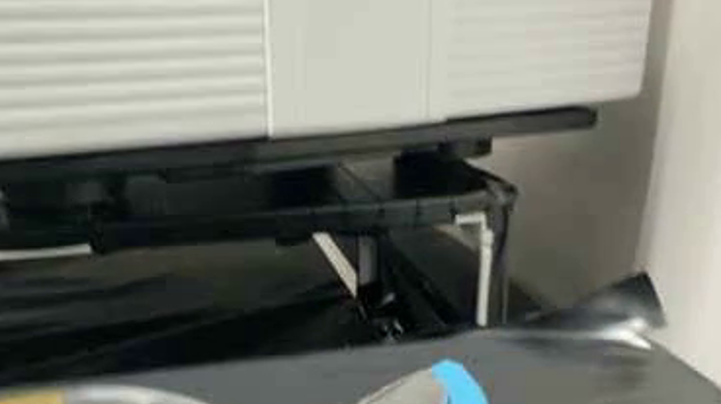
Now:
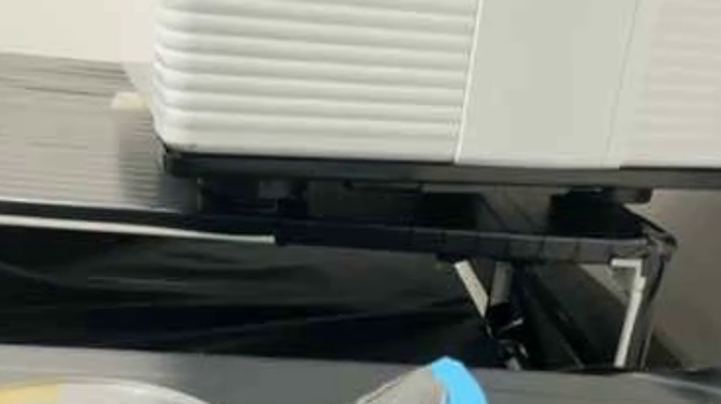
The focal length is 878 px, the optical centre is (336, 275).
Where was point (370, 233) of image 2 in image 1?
[199, 226]
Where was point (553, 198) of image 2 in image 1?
[395, 163]
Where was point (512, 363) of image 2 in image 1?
[389, 340]
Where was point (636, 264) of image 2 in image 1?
[480, 218]
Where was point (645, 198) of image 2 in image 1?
[485, 150]
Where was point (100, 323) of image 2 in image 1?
out of view
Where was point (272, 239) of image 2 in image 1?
[88, 247]
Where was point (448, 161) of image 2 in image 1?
[262, 136]
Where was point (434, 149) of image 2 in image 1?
[242, 126]
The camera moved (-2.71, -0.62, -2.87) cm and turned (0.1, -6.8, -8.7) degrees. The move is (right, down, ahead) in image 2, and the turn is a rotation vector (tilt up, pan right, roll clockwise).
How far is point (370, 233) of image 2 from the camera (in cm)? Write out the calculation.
In image 1: (199, 226)
Lens distortion: small
Corrected for the turn = (199, 226) rotated by (-0.1, 6.8, 8.7) degrees = (313, 216)
Disparity in x = 313 - 370 = -57 px
Pixels from centre = 313 - 336 = -23 px
Depth = (focal length × move right - pixels from centre × move ahead) / disparity = (878 × (-2.71) - (-23) × (-2.87)) / (-57) = (-2379.38 - 66.01) / (-57) = -2445.39 / (-57) = 42.9 cm
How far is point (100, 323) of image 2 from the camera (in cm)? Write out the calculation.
In image 1: out of view, so can't triangulate
Depth by eye ≈ 74.0 cm
